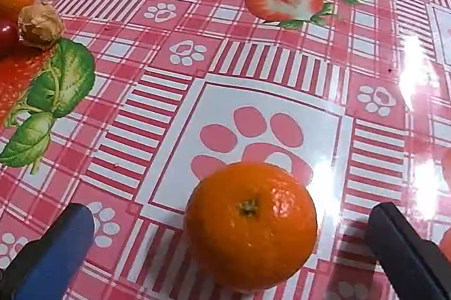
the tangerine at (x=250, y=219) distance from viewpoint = 3 in.
